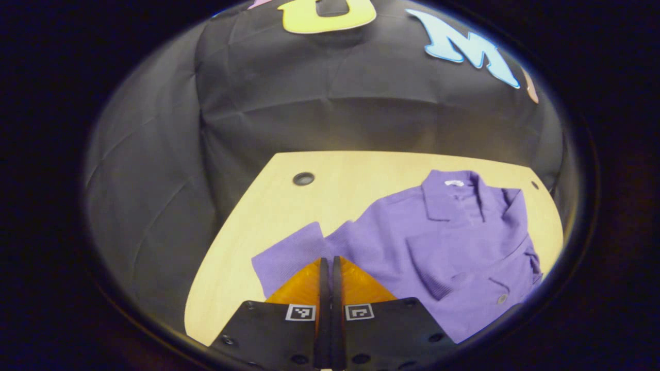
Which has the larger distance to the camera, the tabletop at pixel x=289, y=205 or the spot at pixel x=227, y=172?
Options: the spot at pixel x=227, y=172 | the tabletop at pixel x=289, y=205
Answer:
the spot at pixel x=227, y=172
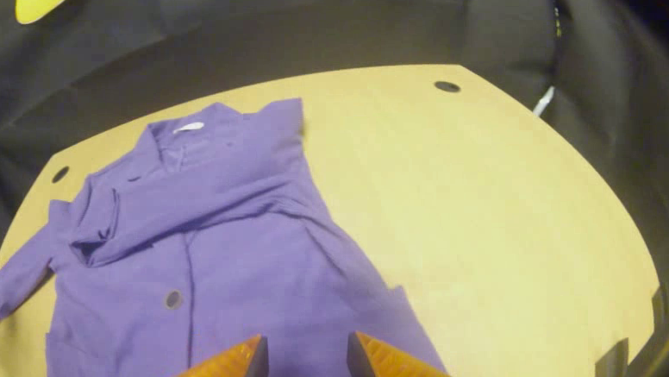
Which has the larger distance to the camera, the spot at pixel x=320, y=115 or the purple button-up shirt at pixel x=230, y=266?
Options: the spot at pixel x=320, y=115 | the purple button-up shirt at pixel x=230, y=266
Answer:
the spot at pixel x=320, y=115
